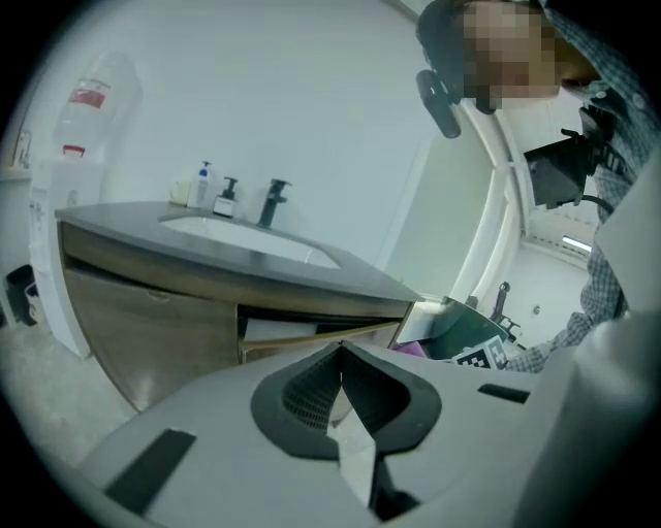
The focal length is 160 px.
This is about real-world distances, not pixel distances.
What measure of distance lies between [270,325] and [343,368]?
19.9cm

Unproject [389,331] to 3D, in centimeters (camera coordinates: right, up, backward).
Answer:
(14.1, -17.3, -37.2)

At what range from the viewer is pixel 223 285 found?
188 mm

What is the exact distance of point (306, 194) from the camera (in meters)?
0.622

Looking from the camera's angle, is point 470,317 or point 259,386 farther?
point 470,317

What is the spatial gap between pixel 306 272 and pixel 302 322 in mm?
103

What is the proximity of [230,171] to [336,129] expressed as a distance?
0.478 m

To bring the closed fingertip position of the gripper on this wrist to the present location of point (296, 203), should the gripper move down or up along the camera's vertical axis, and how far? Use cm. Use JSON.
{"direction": "up", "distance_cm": 31.1}

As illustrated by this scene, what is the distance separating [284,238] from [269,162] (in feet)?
1.046

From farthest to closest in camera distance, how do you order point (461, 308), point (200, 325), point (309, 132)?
1. point (461, 308)
2. point (309, 132)
3. point (200, 325)

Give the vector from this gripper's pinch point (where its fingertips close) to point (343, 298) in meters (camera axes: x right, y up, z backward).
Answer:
(0.007, -0.008, -0.165)

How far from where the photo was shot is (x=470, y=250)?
5.571ft

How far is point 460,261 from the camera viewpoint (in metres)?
1.639

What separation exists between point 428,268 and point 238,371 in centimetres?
160.4

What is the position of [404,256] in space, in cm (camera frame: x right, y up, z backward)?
(54.2, 6.6, -115.8)

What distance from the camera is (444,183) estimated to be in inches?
42.83

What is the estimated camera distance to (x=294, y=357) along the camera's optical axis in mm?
83

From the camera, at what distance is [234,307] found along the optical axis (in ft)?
0.689

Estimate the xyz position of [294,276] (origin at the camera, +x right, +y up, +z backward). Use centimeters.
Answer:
(-5.6, -1.7, -21.4)

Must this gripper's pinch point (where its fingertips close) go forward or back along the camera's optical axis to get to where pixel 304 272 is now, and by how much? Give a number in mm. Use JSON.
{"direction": "forward", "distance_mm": 127}

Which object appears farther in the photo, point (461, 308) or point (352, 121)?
point (461, 308)

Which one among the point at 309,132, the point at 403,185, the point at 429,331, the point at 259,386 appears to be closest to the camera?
the point at 259,386

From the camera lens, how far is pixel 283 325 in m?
0.263

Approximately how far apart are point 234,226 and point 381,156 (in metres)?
0.741

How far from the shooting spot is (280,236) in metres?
0.556

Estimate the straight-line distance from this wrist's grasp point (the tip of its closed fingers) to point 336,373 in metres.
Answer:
0.028

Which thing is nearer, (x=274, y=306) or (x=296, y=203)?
(x=274, y=306)
